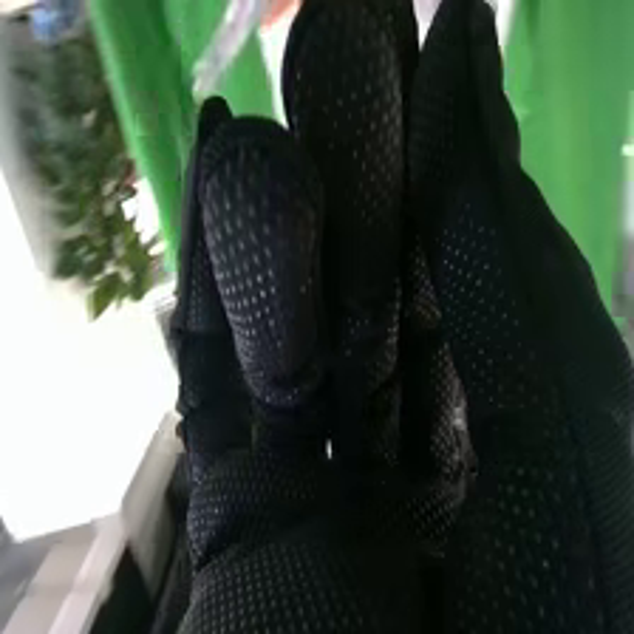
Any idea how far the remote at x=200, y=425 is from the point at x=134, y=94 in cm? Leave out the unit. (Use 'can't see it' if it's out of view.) can't see it
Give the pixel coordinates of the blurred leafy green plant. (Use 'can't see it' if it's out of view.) x=89, y=171
